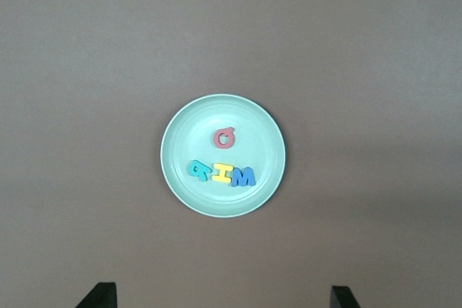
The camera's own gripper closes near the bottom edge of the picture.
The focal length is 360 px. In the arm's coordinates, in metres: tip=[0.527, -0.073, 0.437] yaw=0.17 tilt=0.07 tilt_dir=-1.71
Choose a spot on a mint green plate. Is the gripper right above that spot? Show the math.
Mint green plate: pixel (257, 149)
Where the gripper would land: (247, 162)
Gap right in the picture ≈ 0.017 m
Gap up in the picture ≈ 0.021 m
Picture right, in the arm's axes = (cos(yaw), sin(yaw)) = (cos(0.17), sin(0.17)) = (0.986, 0.169)
Picture up, in the arm's axes = (-sin(yaw), cos(yaw)) = (-0.169, 0.986)
Move = gap right · picture right + gap up · picture up = 0.017 · (0.986, 0.169) + 0.021 · (-0.169, 0.986) = (0.013, 0.024) m
New position = tip + move = (0.527, -0.073) + (0.013, 0.024) = (0.540, -0.049) m
Length of the move = √(0.013² + 0.024²) = 0.027 m
Lined up (within 0.02 m)? 0.027 ≥ 0.02, so no
